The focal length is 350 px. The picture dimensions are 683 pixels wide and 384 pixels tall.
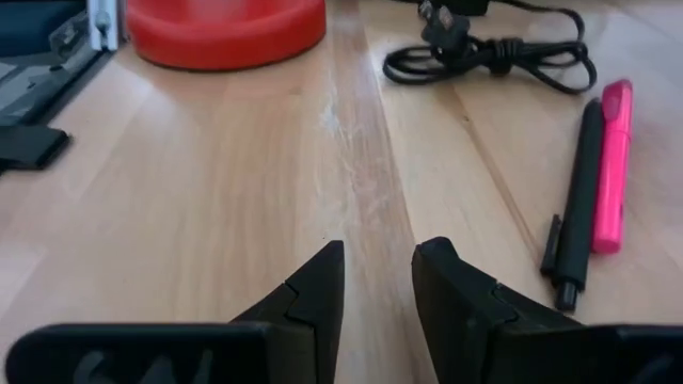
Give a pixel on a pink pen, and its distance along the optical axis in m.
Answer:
(612, 161), 0.151 m

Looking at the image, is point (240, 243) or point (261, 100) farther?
point (261, 100)

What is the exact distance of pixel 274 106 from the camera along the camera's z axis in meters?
0.198

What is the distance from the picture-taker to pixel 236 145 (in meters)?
0.173

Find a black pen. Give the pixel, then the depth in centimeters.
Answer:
(576, 204), 13.5 centimeters

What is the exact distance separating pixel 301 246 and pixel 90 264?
0.251ft

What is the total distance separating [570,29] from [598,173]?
0.639 feet

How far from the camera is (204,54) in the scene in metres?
0.216

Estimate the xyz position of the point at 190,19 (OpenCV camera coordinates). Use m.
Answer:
(-0.099, -0.113, 0.223)

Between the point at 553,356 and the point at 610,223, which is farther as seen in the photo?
the point at 610,223

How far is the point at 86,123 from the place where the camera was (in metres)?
0.186

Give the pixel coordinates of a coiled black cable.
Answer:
[491, 59]

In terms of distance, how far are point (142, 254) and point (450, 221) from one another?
0.390 ft

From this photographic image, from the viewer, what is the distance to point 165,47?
0.717ft

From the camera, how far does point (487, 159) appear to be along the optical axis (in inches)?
6.52

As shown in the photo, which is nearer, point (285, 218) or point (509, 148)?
point (285, 218)

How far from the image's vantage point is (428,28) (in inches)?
7.85

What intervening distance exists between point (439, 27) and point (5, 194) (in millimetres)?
225

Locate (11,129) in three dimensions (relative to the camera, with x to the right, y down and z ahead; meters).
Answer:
(-0.164, -0.032, 0.169)

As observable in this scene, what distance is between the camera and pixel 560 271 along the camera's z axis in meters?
0.114
